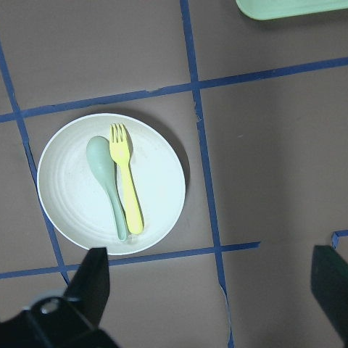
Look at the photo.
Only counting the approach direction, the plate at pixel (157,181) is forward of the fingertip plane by 31 centimeters.
